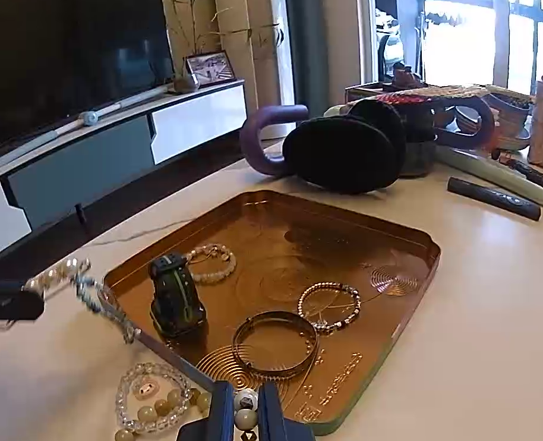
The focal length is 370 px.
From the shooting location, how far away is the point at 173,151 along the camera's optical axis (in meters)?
1.50

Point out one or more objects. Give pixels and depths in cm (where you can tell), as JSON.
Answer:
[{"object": "thin silver chain", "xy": [129, 327]}, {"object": "tray", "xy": [402, 304]}, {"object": "green stone bead string", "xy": [129, 440]}, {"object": "clear bead bracelet", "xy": [150, 399]}, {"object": "pearls", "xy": [57, 274], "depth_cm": 18.9}, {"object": "dark watch", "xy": [176, 298], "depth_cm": 25.2}]

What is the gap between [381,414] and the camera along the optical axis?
0.674 feet

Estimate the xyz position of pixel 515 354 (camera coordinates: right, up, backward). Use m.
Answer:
(0.203, -0.096, -0.236)

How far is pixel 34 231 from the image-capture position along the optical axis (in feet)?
3.51

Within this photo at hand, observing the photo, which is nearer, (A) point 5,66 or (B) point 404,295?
(B) point 404,295

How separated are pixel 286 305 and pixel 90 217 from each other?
136.1 centimetres

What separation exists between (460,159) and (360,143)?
264 mm

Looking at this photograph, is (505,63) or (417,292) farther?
(505,63)

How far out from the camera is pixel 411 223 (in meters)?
0.42

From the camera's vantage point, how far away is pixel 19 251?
3.597 ft

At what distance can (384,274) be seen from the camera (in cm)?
33.2

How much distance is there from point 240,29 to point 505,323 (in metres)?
1.80

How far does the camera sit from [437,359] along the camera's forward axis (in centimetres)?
24.2

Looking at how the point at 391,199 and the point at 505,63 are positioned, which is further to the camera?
the point at 505,63

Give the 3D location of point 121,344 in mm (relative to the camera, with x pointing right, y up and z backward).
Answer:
(-124, -99, -272)

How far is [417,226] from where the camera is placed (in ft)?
1.36

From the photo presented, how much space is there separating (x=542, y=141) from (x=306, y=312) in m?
0.68
